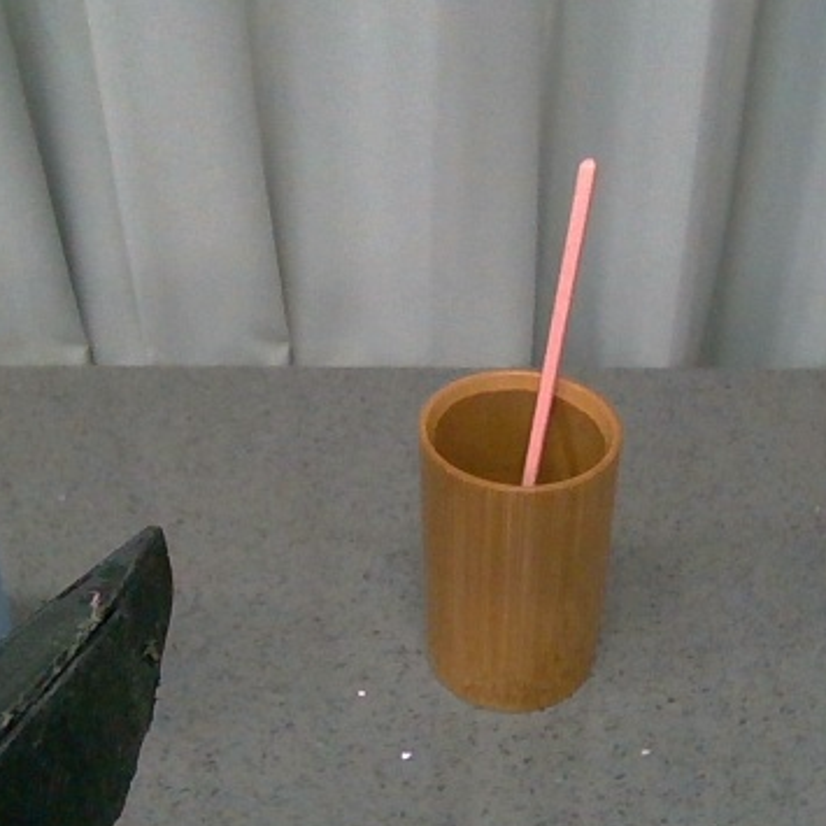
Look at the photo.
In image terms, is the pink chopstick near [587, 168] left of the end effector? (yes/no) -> no
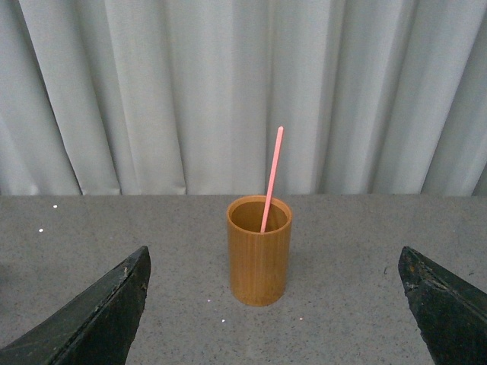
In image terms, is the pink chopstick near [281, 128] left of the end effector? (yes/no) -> no
